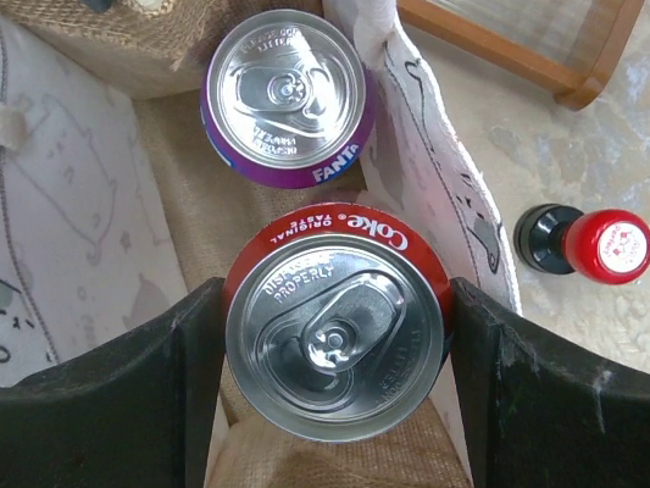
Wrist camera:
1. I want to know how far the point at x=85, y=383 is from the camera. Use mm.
73 mm
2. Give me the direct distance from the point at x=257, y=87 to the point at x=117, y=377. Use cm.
11 cm
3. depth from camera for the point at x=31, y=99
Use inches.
6 in
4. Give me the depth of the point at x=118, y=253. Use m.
0.22 m
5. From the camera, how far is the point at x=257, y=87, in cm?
16 cm
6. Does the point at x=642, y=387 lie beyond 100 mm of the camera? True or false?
false
